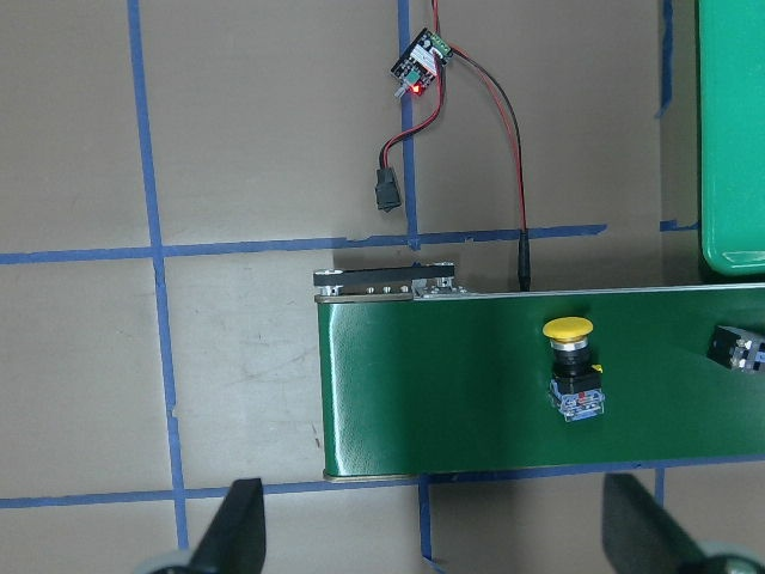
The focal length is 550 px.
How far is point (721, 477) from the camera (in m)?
0.564
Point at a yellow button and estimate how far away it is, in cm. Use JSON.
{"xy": [567, 329], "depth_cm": 45.1}
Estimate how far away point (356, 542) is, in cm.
55.8
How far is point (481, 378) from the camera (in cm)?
46.7
